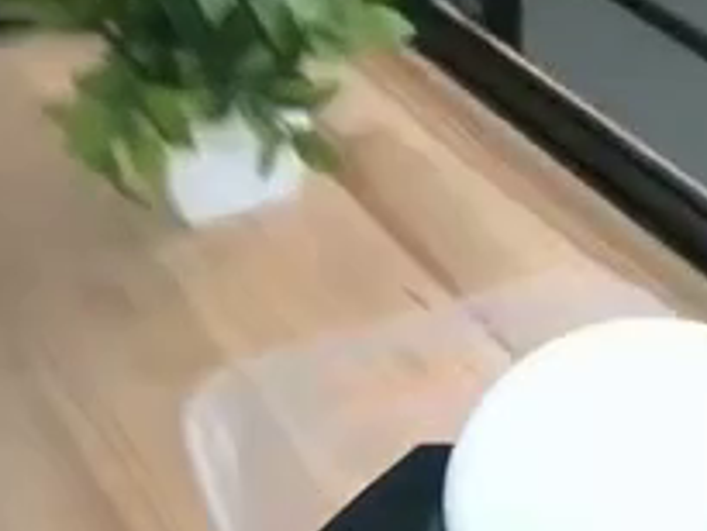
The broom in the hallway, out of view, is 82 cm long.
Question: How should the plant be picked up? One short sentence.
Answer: Grip it by its pot and avoid crushing the leaves.

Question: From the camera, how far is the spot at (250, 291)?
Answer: Approximately 47.1 cm

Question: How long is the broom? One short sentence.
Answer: The broom is 82 cm long.

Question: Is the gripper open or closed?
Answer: Can't tell from this view

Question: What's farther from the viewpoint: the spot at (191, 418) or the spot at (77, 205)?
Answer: The spot at (77, 205)

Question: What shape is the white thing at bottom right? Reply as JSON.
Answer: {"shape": "round"}

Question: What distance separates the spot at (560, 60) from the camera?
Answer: Approximately 243.6 cm

